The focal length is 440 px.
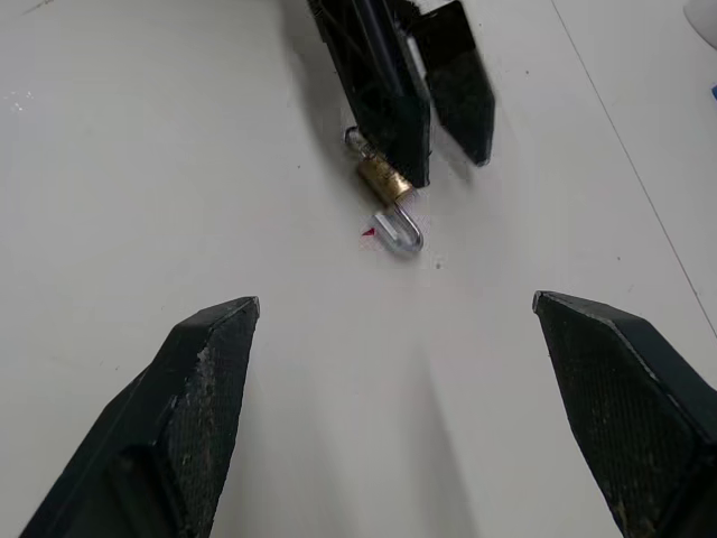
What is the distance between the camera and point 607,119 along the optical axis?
1.117ft

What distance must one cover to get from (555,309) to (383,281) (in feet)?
0.316

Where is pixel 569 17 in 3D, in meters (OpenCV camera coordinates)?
(0.189, -0.221, 0.383)

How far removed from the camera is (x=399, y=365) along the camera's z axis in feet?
0.569

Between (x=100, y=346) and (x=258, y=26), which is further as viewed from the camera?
(x=258, y=26)

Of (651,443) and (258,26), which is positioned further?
(258,26)

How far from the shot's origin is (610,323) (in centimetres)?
7.4

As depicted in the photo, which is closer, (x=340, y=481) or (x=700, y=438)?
(x=700, y=438)

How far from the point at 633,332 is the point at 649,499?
2.5 cm

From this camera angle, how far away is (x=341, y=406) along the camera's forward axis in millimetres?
155

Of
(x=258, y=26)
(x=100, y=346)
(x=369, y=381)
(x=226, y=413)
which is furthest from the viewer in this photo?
(x=258, y=26)

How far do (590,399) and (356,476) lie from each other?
3.68 inches

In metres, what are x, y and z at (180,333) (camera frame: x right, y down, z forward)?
(-0.030, 0.011, 0.076)

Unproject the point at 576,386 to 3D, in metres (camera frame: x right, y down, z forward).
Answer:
(0.043, 0.023, 0.085)

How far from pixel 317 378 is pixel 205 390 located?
0.086 m

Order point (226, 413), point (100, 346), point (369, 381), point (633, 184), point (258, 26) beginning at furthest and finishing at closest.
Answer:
point (633, 184), point (258, 26), point (369, 381), point (100, 346), point (226, 413)

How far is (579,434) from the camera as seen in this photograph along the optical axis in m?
0.085

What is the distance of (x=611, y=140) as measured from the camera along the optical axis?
330mm

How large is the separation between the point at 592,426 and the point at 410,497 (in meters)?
0.095

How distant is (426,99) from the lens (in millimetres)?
160

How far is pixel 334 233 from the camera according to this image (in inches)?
7.25

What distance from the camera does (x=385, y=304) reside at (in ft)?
0.596

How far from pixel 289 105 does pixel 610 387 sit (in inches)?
6.83
